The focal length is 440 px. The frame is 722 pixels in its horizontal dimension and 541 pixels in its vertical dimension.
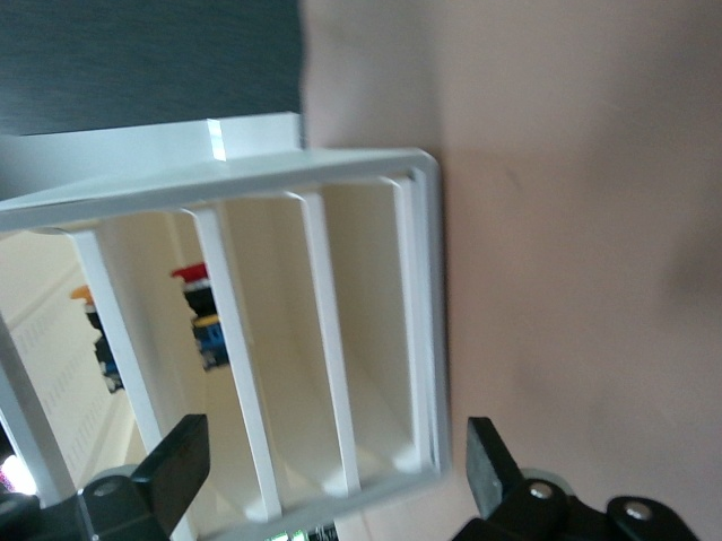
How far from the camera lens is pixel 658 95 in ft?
0.48

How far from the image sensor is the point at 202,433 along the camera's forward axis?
0.15 m

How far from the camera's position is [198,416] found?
14.8 centimetres

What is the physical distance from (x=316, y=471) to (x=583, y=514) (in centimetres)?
32.0

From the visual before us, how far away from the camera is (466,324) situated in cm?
31.1

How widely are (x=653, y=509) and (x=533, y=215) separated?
0.15 metres

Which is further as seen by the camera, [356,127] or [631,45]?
[356,127]

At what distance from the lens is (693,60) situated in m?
0.14

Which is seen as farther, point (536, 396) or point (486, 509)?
point (536, 396)

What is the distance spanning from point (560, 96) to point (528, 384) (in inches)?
6.06

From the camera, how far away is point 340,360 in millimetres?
319

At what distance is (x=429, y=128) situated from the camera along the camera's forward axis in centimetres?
31.0

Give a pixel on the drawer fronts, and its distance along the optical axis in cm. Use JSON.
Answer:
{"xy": [328, 338], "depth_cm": 31.0}

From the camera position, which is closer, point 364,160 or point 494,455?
point 494,455

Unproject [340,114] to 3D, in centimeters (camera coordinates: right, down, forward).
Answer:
(-2.3, -17.9, 50.3)

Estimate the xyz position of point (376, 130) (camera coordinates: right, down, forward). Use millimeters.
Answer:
(15, -130, 408)

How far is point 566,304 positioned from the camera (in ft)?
0.68

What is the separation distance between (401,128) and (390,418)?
0.28 m
